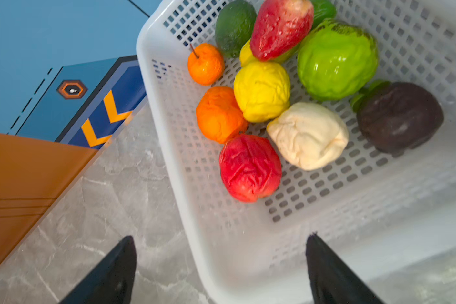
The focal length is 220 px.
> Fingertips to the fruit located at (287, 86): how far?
~19.6 cm
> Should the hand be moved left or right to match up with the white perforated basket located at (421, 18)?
Right
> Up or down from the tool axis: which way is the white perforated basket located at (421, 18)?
Up
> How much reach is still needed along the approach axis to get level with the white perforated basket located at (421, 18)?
~11.8 cm
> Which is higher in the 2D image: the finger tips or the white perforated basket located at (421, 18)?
The white perforated basket located at (421, 18)
